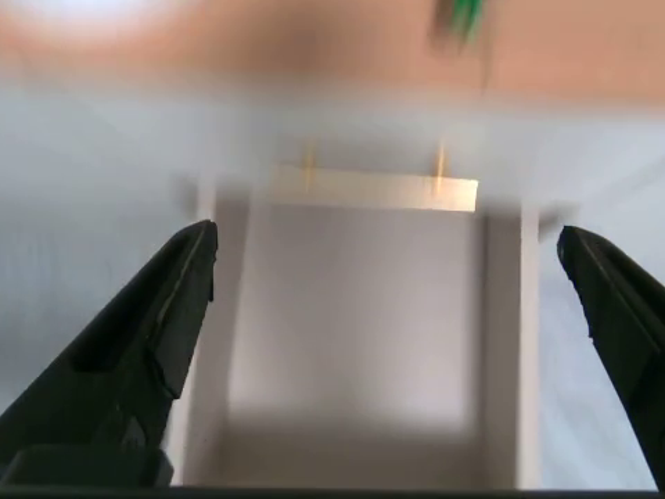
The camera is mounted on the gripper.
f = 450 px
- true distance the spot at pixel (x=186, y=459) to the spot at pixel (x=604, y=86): 45.4 centimetres
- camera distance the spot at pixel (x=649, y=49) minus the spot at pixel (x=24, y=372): -79.8 centimetres
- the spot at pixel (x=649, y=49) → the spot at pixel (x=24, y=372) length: 119.8 centimetres
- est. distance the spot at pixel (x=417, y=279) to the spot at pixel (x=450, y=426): 19.0 centimetres
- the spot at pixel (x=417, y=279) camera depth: 59.5 centimetres
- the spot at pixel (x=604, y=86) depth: 20.6 centimetres
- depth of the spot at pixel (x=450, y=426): 56.2 centimetres
